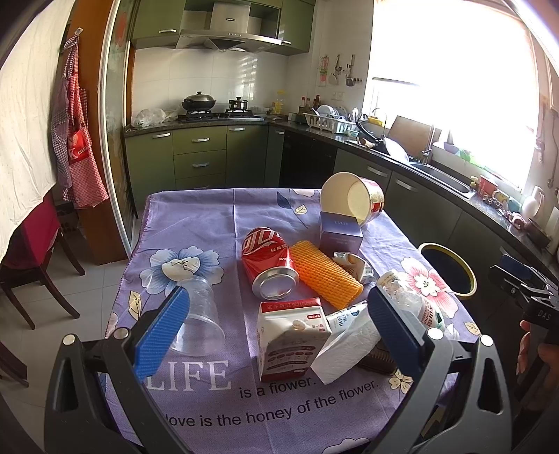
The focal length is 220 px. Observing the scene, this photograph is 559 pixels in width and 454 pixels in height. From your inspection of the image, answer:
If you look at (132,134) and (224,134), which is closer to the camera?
(132,134)

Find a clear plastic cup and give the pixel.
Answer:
[196,321]

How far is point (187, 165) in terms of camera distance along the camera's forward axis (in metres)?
1.64

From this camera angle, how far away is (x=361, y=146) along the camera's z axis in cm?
111.5

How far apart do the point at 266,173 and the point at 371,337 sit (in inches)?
76.83

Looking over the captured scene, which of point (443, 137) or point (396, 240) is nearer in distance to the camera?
point (396, 240)

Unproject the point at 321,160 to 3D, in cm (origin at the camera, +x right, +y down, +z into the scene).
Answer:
(29.1, -45.4, 135.3)

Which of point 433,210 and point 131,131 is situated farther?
point 131,131

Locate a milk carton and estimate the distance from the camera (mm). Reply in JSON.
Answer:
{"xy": [292, 337], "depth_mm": 141}

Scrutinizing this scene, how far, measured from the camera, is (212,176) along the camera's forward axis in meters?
1.80

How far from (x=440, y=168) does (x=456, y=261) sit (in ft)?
3.00

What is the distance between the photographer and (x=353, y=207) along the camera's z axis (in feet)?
1.52

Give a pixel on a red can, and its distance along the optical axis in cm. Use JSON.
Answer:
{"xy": [268, 260], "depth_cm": 29.5}

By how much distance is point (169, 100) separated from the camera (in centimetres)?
162.8

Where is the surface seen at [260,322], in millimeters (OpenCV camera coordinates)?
(-14, 74, 159)

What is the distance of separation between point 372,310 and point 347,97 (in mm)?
2022

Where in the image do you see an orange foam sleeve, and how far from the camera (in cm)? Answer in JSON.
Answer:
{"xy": [325, 274], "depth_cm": 31.7}

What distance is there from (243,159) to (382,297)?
6.352 feet

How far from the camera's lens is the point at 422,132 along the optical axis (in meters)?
1.12

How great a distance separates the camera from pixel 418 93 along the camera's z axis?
111.0 centimetres

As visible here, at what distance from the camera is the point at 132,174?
1.42 metres
